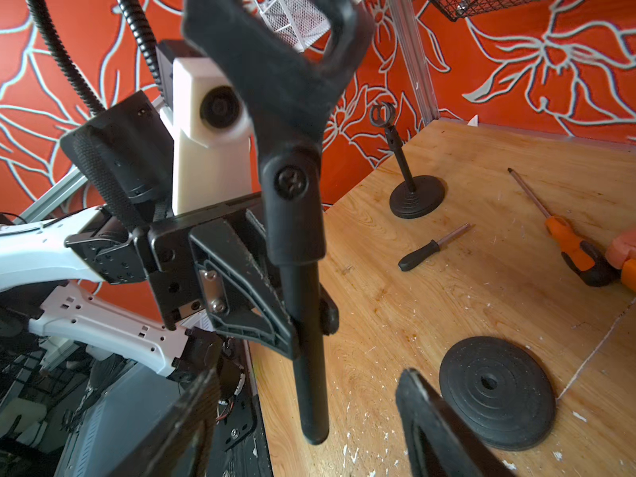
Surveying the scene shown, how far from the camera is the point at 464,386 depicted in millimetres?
333

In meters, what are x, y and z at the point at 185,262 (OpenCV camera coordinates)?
(-0.079, 0.013, 0.155)

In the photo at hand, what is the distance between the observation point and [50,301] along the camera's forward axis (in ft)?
1.164

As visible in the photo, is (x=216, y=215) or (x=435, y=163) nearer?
(x=216, y=215)

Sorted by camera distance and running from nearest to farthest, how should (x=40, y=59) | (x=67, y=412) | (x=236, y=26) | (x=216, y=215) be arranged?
1. (x=236, y=26)
2. (x=216, y=215)
3. (x=40, y=59)
4. (x=67, y=412)

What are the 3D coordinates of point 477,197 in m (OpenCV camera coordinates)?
(0.306, -0.074, 0.522)

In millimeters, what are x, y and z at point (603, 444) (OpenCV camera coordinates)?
(272, 183, 269)

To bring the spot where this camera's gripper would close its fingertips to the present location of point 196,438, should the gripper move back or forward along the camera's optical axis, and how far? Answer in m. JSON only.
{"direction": "back", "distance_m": 0.025}

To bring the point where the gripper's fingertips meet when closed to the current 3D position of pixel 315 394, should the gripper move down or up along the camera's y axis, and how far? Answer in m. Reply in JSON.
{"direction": "down", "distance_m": 0.019}

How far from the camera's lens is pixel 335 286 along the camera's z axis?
0.565m

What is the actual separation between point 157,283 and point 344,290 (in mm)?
423

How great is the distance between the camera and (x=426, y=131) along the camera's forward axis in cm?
74.9

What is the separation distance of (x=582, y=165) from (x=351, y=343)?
471 mm

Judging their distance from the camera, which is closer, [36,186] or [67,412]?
[36,186]

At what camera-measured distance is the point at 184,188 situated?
0.152m

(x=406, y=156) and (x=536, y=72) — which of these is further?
(x=406, y=156)

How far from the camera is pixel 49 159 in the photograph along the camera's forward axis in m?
0.509

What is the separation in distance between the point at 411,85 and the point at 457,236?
1.565ft

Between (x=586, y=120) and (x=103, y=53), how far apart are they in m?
0.886

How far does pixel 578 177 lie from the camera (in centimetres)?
44.3

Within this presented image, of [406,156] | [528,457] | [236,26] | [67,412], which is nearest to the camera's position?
[236,26]

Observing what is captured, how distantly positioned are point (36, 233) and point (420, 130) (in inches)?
32.49

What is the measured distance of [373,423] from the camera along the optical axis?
374 millimetres

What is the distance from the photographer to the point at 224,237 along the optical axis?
13.9 centimetres

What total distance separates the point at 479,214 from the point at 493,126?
281 mm

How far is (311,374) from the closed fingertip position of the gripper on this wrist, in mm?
26

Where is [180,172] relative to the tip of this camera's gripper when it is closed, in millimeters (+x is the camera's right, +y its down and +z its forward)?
(-75, -83, 51)
